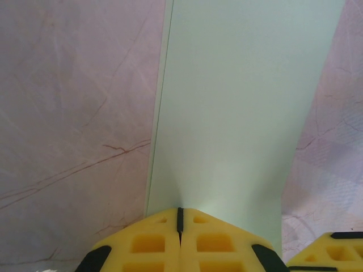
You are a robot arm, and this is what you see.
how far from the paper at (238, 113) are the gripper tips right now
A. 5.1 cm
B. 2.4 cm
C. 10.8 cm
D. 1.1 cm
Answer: A
